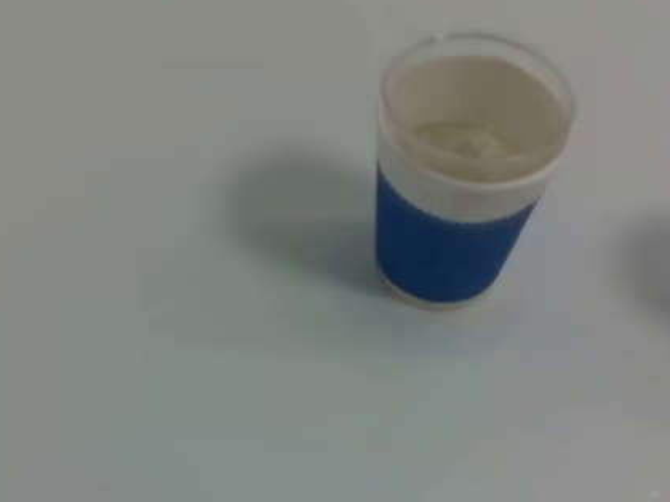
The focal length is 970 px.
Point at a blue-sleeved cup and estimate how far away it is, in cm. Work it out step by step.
Pixel: (475, 111)
Edge pixels: (470, 299), (479, 35)
Span in the image = √((479 - 470)² + (299 - 35)²) = 264 px
Actual span ≈ 10.4 cm
Depth = focal length · actual span / span in the image = 970 · 10.4 / 264 = 38.2 cm
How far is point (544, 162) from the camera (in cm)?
33.5
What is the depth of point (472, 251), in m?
0.371
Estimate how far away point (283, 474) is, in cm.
37.3
